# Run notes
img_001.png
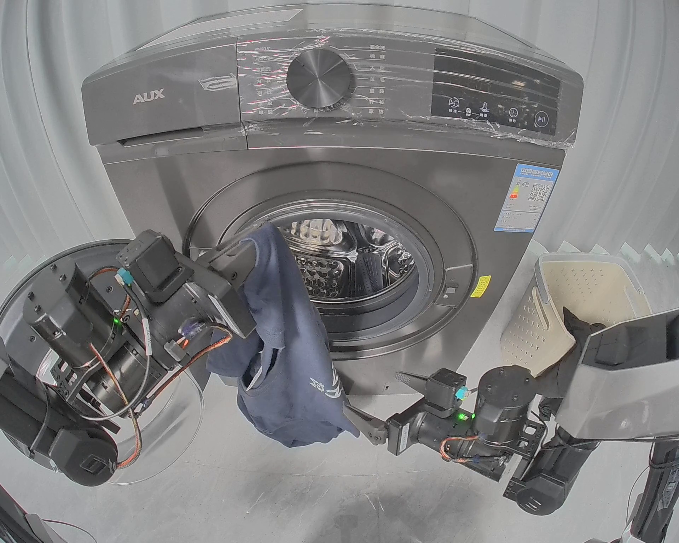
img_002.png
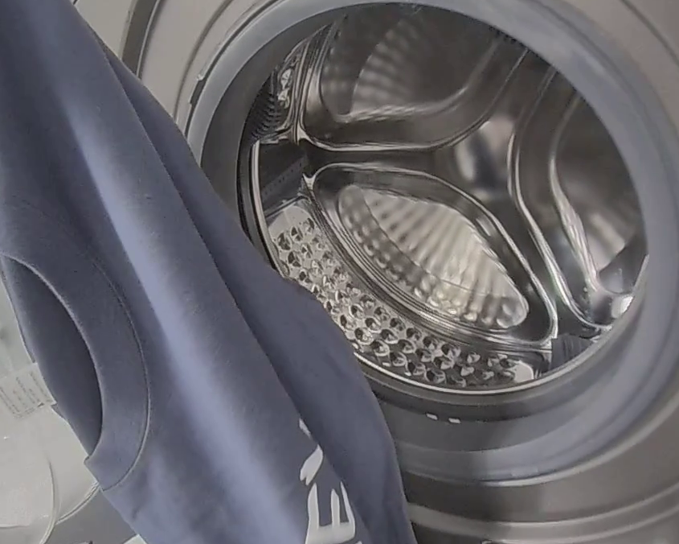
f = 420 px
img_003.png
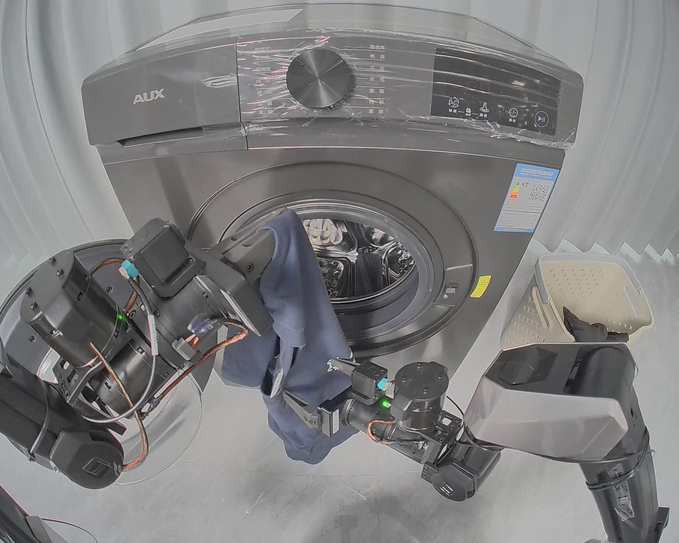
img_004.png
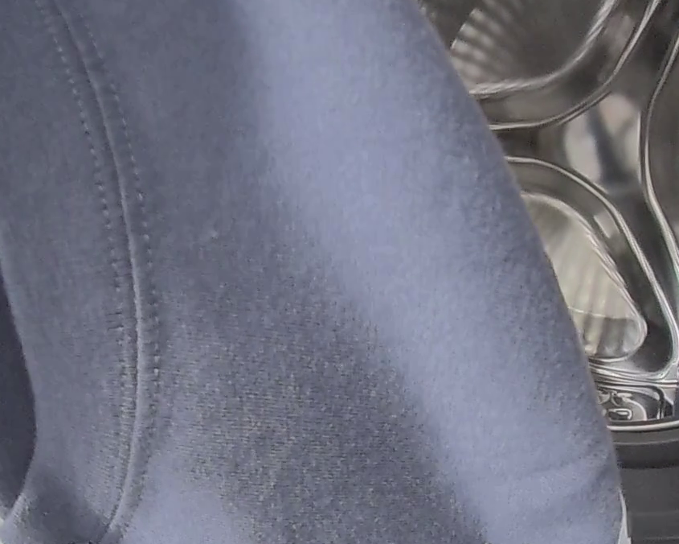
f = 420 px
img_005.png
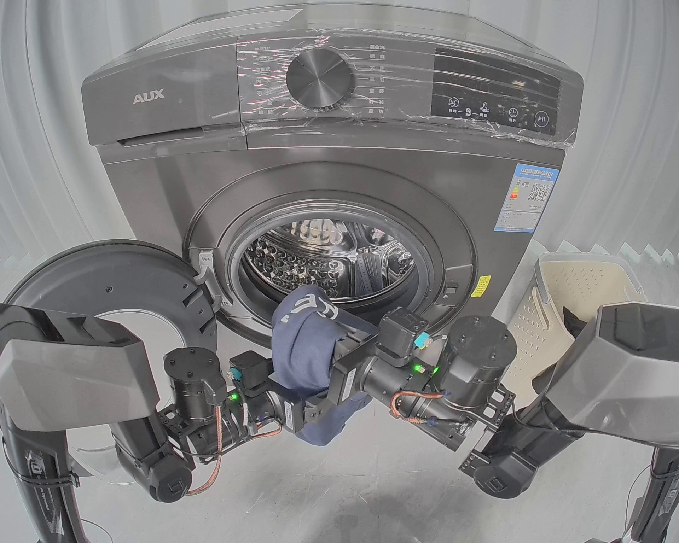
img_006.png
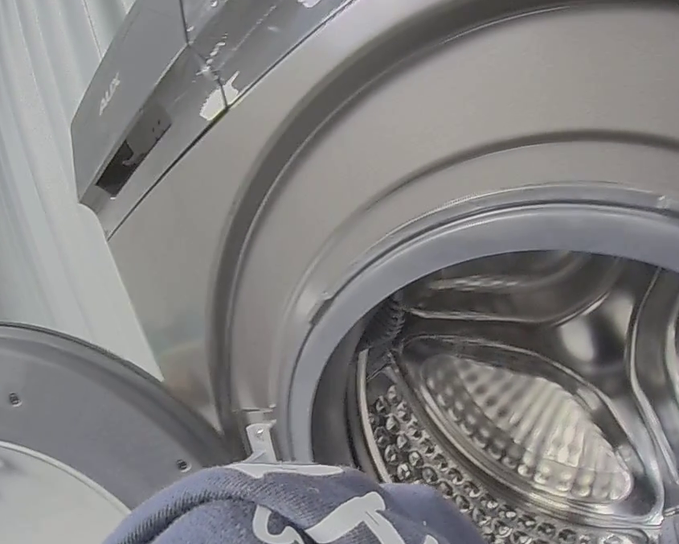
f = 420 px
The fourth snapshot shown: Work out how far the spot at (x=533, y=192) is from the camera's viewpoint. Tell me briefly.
416 millimeters from the camera.
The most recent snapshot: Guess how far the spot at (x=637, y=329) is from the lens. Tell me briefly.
About 361 millimeters from the camera.
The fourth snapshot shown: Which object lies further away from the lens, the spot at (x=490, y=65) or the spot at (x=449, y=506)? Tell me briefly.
The spot at (x=490, y=65) is further.
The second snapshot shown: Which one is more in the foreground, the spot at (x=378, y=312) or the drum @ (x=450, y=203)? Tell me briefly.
The drum @ (x=450, y=203) is in front.
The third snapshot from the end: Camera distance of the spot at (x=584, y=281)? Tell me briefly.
The camera is 424 millimeters from the spot at (x=584, y=281).
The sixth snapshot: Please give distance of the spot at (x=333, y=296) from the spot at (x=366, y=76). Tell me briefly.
The distance is about 102 millimeters.
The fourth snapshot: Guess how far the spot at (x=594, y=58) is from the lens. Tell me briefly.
About 331 millimeters.
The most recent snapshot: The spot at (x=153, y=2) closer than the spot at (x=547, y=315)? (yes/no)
yes
